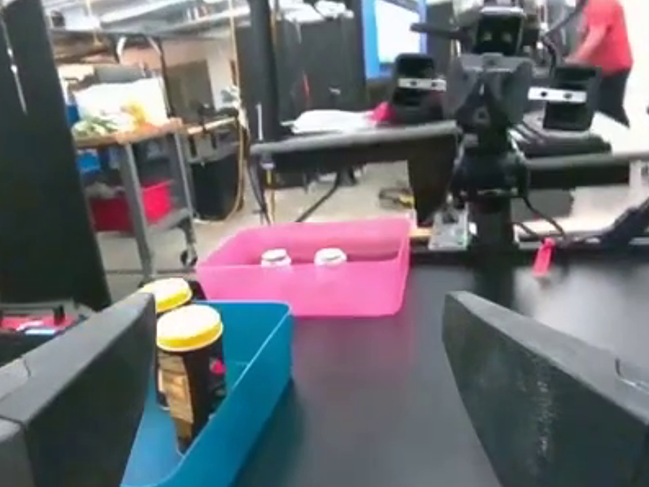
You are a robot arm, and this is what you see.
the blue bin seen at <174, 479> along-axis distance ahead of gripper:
5 inches.
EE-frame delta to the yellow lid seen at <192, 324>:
2 inches to the left / 6 inches down / 10 inches forward.
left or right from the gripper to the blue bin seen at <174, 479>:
Left.
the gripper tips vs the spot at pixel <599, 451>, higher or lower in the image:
Higher.
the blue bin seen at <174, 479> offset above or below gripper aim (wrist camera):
7 inches down.
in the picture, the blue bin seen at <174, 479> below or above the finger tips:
Below.
